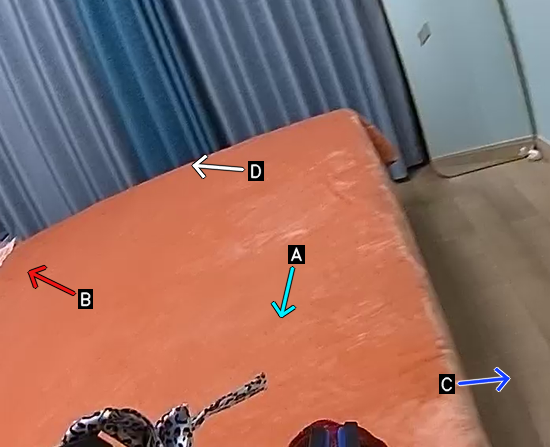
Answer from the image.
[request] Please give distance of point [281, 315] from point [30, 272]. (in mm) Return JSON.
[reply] {"estimate_mm": 1071}
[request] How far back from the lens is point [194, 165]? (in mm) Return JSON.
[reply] {"estimate_mm": 1625}
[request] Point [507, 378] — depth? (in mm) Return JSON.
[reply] {"estimate_mm": 957}
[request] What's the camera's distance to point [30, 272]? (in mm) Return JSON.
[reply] {"estimate_mm": 1383}
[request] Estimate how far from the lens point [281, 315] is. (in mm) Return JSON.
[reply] {"estimate_mm": 633}
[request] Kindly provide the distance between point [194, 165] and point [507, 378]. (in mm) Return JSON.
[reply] {"estimate_mm": 1155}
